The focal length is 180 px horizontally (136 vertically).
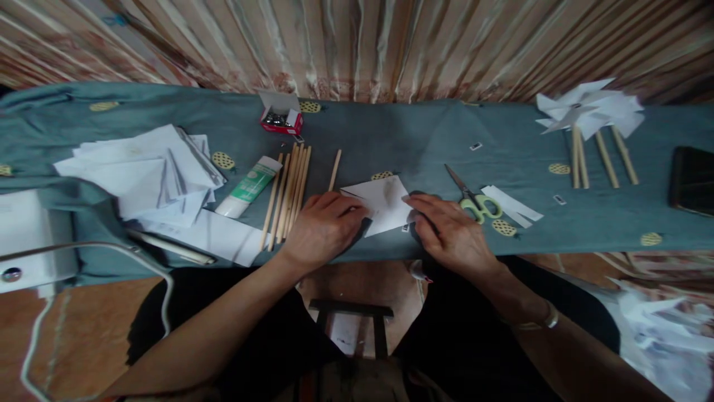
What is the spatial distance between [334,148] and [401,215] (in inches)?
6.85

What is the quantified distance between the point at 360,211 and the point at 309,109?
24.4 cm

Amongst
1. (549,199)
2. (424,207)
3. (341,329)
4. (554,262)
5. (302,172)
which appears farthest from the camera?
(554,262)

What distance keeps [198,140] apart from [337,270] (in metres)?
0.62

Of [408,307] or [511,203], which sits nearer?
[511,203]

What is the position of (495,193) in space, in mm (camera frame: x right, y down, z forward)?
(235, -27, 290)

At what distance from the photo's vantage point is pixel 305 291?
655mm

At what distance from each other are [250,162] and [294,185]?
0.09m

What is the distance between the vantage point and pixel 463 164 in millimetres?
300

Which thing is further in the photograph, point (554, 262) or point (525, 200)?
point (554, 262)

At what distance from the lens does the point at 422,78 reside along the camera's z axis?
1.712 ft

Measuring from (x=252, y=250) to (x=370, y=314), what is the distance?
62.6 cm

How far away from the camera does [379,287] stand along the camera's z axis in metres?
0.65

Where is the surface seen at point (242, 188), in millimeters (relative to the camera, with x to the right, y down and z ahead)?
(-144, -29, 235)

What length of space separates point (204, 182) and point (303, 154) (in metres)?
0.14

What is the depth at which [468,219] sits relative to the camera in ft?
0.70

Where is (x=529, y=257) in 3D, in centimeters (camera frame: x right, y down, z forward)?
(77.4, 30.0, 77.5)

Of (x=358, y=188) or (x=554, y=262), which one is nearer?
(x=358, y=188)

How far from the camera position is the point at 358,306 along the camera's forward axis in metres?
0.64

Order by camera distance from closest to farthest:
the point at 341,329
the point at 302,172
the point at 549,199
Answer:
1. the point at 302,172
2. the point at 549,199
3. the point at 341,329

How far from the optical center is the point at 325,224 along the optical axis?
180mm

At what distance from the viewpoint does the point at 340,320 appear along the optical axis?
0.64 m

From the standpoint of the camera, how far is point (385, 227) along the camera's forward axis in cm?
26.2
